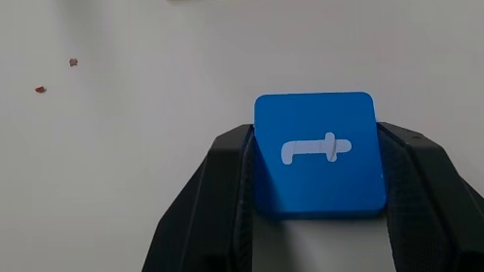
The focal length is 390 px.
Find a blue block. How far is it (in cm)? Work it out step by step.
Pixel: (318, 169)
Opposite edges: (319, 94), (319, 217)
Span in pixels = 217 − 94 = 123 px
True span ≈ 3.1 cm
Distance from the camera = focal length × true span / span in pixels = 390 × 3.1 / 123 = 9.8 cm
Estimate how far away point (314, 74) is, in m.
0.121
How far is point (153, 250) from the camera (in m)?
0.062
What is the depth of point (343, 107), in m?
0.097
